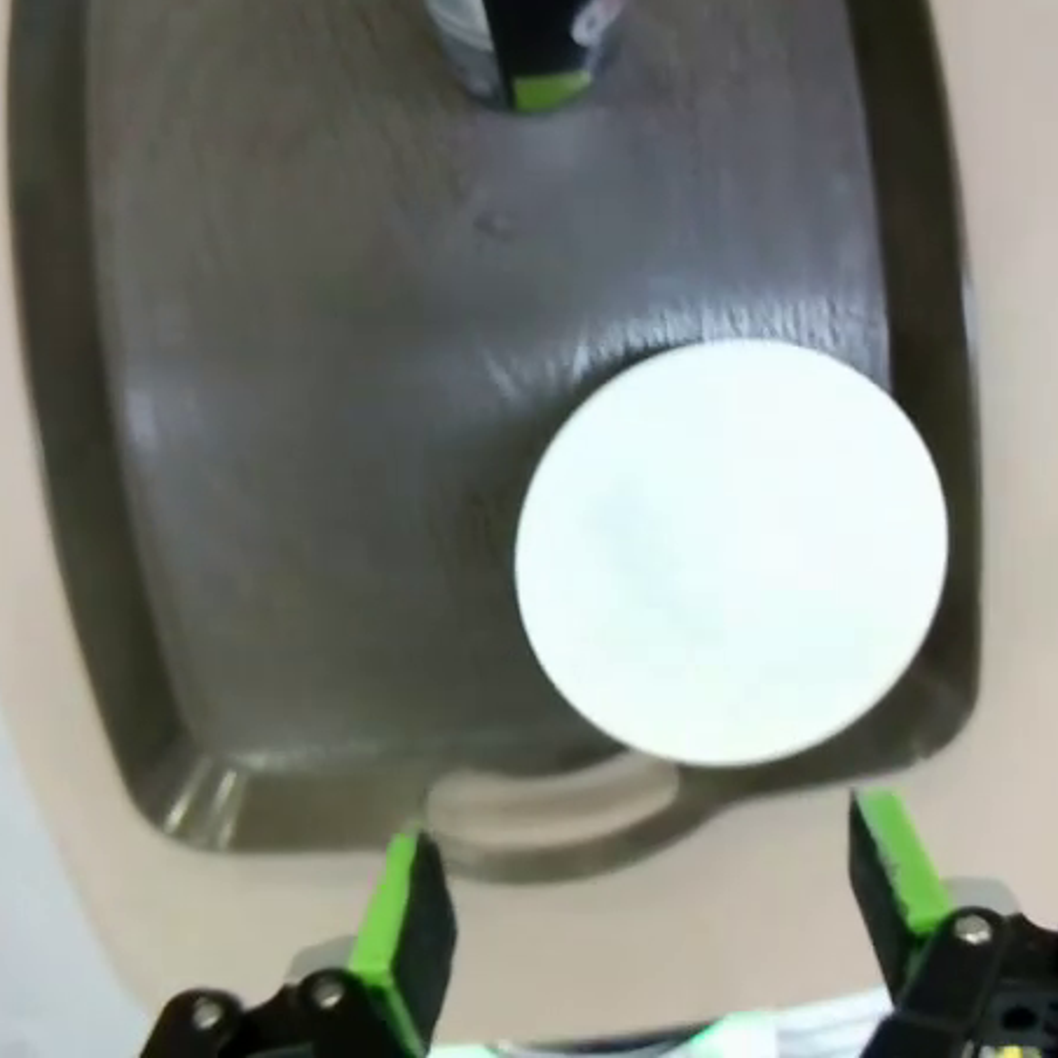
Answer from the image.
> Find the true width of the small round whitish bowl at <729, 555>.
approximately 11.3 centimetres
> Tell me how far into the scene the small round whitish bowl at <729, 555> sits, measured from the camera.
approximately 21.3 centimetres
